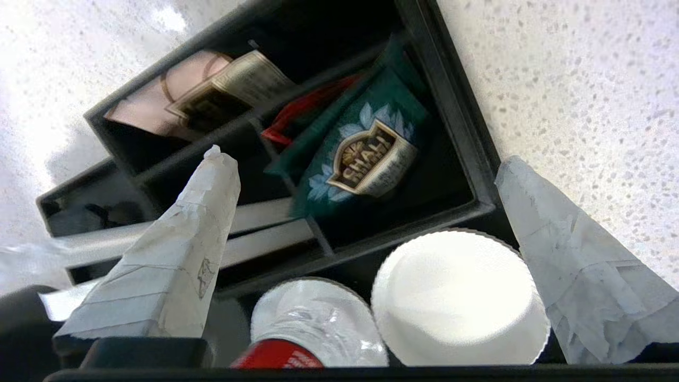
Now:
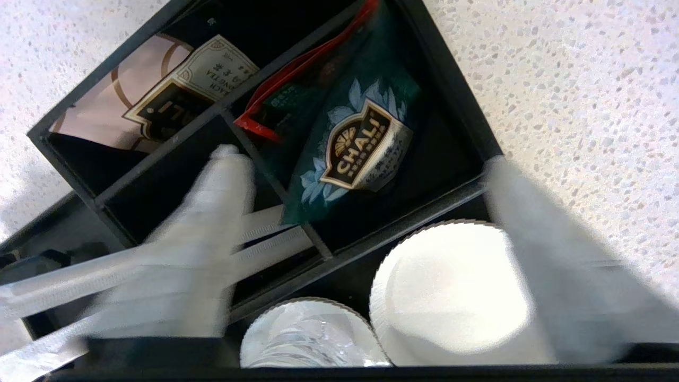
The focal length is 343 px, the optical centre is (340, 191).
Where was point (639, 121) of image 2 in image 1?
[661, 161]
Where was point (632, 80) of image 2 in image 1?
[661, 122]
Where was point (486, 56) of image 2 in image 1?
[526, 81]
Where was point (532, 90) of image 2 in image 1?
[564, 120]
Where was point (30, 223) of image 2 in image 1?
[77, 174]
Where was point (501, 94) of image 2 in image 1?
[533, 119]
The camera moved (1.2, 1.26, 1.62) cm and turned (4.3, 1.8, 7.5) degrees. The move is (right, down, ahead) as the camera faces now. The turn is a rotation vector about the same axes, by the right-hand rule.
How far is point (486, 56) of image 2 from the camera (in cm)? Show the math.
Same point in image 1: (526, 81)
Lens distortion: small
With the camera's turn undone = (526, 81) rotated by (-4.3, -1.8, -7.5) degrees = (495, 89)
Disparity in y = 89 − 56 = 33 px
Pixels from centre = 89 − 191 = -102 px
Depth = (focal length × move down − pixels from centre × move ahead) ÷ disparity = (343 × 1.26 − (-102) × 1.62) ÷ 33 = (432.18 − (-165.24)) ÷ 33 = 597.42 ÷ 33 = 18.1 cm
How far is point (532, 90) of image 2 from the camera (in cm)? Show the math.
Same point in image 1: (564, 120)
Lens distortion: small
With the camera's turn undone = (564, 120) rotated by (-4.3, -1.8, -7.5) degrees = (537, 121)
Disparity in y = 121 − 90 = 31 px
Pixels from centre = 121 − 191 = -70 px
Depth = (focal length × move down − pixels from centre × move ahead) ÷ disparity = (343 × 1.26 − (-70) × 1.62) ÷ 31 = (432.18 − (-113.4)) ÷ 31 = 545.58 ÷ 31 = 17.6 cm
